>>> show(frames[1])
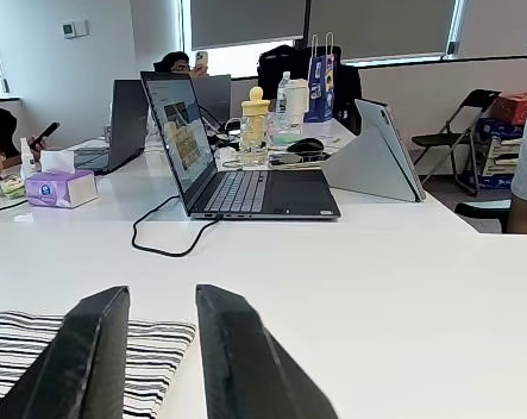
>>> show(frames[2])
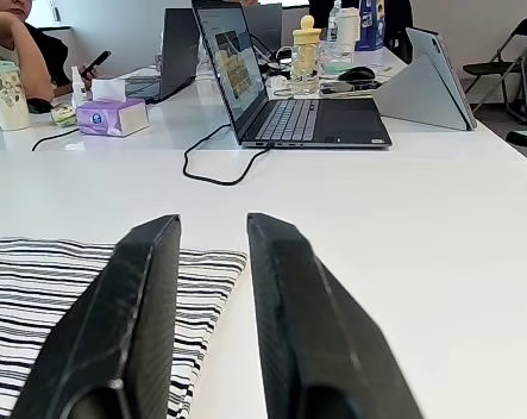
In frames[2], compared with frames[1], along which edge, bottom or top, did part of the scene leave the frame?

top

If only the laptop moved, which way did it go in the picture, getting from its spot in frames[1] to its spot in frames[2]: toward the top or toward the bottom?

toward the top

